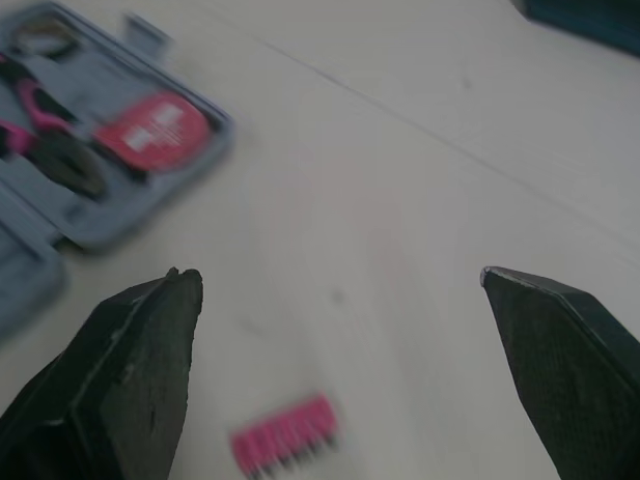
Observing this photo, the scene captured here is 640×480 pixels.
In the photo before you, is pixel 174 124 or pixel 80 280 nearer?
pixel 80 280

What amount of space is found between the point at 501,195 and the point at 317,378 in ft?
0.563

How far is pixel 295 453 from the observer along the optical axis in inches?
7.03

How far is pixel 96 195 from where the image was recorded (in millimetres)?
229

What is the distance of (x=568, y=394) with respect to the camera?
0.224 feet

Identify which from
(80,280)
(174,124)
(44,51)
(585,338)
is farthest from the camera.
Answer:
(44,51)

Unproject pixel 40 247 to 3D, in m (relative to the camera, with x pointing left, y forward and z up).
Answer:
(0.144, 0.209, -0.004)

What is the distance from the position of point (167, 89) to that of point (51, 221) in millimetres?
121

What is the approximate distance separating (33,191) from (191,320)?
0.189 meters

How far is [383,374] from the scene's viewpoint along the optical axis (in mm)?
201

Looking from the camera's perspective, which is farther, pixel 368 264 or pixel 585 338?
pixel 368 264

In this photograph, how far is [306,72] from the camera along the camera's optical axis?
0.319 metres

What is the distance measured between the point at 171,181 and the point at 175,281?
16.9cm

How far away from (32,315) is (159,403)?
17.3cm

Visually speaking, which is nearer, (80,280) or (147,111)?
(80,280)

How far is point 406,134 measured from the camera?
29.4 cm

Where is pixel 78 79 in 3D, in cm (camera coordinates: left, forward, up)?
(17.0, 28.4, 11.3)

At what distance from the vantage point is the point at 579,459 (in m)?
0.066

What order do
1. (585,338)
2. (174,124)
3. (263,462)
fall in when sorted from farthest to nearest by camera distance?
(174,124) > (263,462) > (585,338)

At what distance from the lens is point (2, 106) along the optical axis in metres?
0.262

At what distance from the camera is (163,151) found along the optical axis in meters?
0.238

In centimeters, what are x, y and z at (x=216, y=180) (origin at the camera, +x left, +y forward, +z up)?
(6.5, 25.6, 3.7)

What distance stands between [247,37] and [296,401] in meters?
0.284
